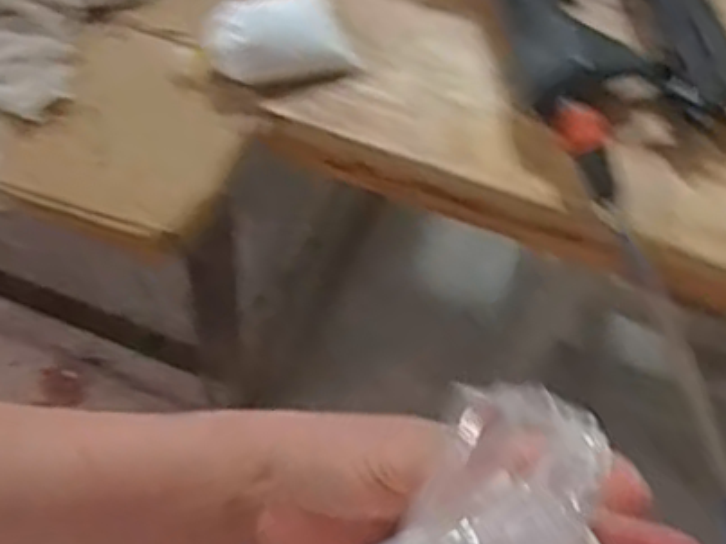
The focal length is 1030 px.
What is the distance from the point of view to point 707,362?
1466 mm

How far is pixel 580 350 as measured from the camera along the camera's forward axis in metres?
1.485

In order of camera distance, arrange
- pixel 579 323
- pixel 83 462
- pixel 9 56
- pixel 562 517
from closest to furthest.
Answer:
pixel 562 517 → pixel 83 462 → pixel 9 56 → pixel 579 323

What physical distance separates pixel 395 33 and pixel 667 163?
0.663 ft

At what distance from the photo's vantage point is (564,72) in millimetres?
676

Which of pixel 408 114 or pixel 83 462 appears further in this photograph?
pixel 408 114

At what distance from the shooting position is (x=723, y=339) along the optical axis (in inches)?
57.26

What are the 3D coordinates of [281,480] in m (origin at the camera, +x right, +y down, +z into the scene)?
(-0.030, 0.077, 0.384)

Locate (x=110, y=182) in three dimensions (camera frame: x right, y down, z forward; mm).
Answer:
(-159, -56, 643)

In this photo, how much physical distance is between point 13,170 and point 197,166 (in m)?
0.116

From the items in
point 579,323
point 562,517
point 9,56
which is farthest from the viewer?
point 579,323

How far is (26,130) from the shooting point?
651 millimetres

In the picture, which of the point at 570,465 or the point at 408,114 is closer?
the point at 570,465

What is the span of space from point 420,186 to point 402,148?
0.094ft

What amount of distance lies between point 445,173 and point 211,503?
0.341 metres

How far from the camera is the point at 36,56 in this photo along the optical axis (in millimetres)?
677

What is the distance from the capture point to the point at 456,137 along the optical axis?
27.34 inches

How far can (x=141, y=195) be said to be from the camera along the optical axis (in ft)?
2.140

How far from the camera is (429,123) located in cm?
69.7

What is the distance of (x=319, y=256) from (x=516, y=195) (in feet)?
2.972

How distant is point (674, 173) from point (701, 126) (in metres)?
0.042

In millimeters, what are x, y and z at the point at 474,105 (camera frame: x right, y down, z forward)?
(75, -113, 706)

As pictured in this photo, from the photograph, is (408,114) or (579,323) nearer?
(408,114)
